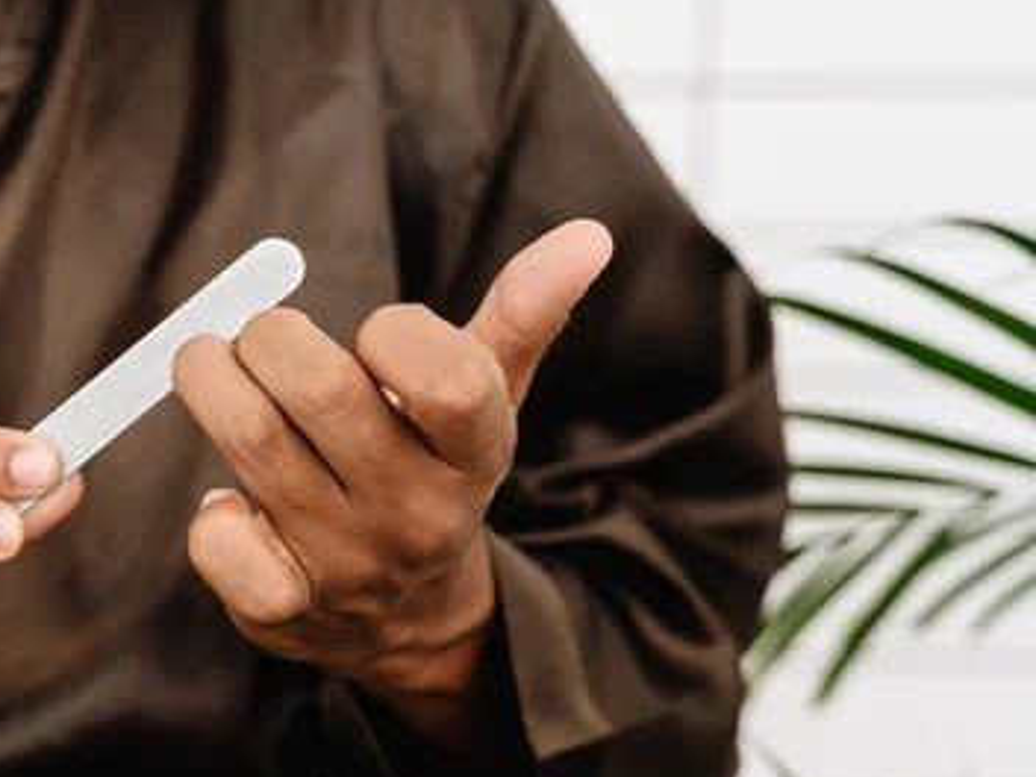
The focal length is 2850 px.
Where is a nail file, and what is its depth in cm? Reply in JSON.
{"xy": [163, 348], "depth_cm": 72.2}
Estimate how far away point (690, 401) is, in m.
0.898
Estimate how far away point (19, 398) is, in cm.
85.5
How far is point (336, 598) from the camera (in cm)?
72.9
